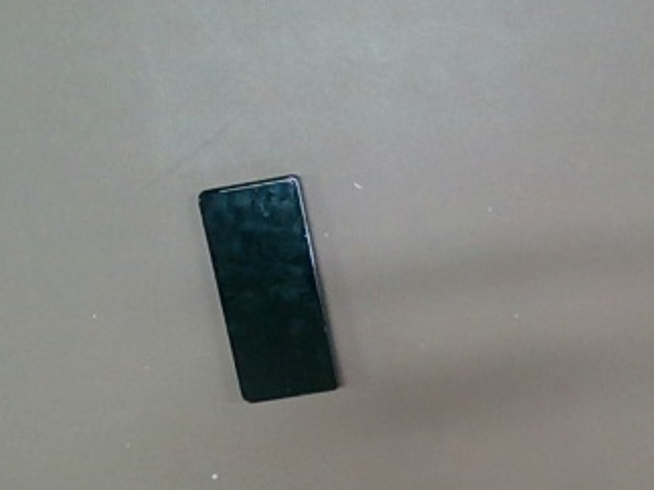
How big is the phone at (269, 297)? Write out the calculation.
Physical size ≈ 15.8 cm
Edges: (247, 182), (289, 395)
Size in pixels = √((289 − 247)² + (395 − 182)²) = 217 px
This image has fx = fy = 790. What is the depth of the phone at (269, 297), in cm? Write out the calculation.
Distance = focal length × physical size / size in pixels = 790 × 15.8 / 217 = 57.5 cm
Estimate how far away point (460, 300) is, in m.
0.57
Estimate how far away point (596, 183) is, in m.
0.56
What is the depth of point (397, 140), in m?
0.55
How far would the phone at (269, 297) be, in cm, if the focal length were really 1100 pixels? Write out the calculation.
Distance = focal length × physical size / size in pixels = 1100 × 15.8 / 217 = 80.1 cm
